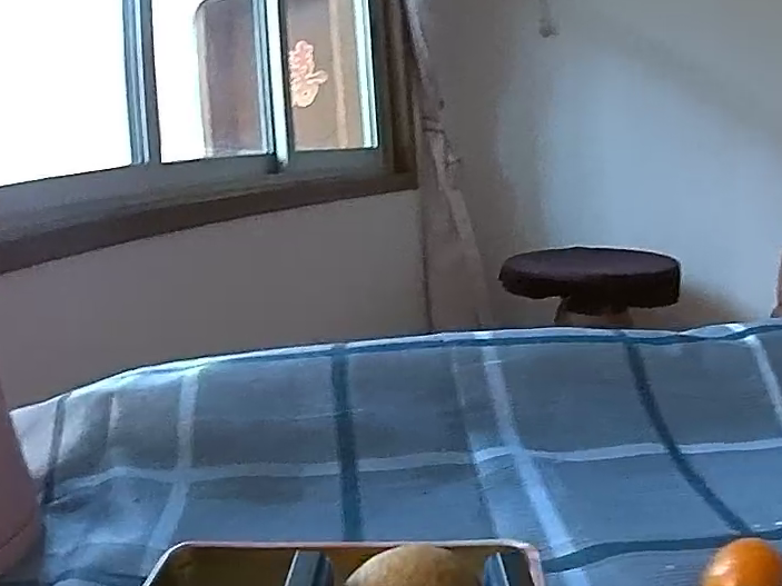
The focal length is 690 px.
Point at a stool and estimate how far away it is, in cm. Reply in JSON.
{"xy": [595, 284], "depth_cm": 209.2}
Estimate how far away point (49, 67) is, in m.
1.153
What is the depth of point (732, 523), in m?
0.336
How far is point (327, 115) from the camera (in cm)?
218.0
